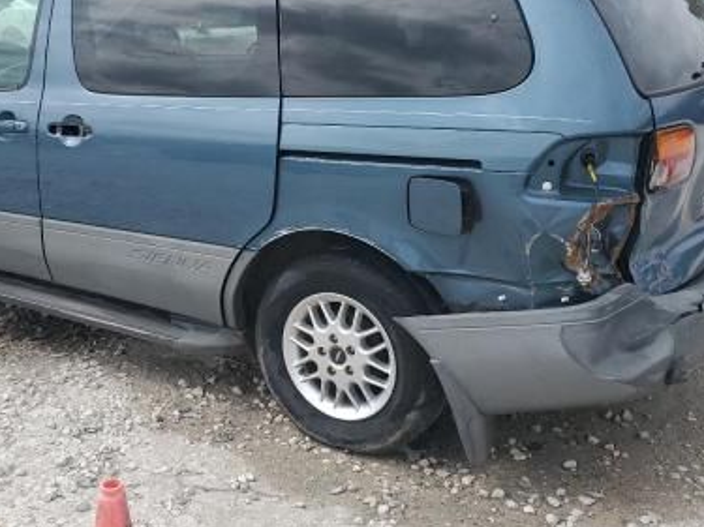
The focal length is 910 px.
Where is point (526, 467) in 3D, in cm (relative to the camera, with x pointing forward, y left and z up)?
(335, -62, -72)

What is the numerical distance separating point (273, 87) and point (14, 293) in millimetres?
1679

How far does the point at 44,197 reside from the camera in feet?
12.3

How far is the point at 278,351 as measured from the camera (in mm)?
3404

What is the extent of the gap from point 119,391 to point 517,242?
6.26 feet

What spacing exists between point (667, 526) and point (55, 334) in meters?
2.84

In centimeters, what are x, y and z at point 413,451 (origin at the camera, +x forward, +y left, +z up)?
(339, -22, -68)

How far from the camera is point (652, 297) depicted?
2.98 meters

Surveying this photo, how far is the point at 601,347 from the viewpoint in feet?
9.25

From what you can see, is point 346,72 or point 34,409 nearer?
point 346,72

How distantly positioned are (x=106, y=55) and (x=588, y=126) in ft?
6.31

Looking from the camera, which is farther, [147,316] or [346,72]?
[147,316]

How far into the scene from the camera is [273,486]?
3.21 m

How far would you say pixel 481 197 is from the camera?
282 cm

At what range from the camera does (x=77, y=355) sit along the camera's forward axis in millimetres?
4184

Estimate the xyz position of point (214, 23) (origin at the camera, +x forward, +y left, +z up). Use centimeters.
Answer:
(333, 51, 89)

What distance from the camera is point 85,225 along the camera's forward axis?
3.67 metres

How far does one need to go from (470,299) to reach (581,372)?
0.40 meters

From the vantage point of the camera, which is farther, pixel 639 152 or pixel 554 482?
pixel 554 482

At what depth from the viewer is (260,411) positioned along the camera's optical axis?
371 cm

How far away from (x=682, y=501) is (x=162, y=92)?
7.63ft
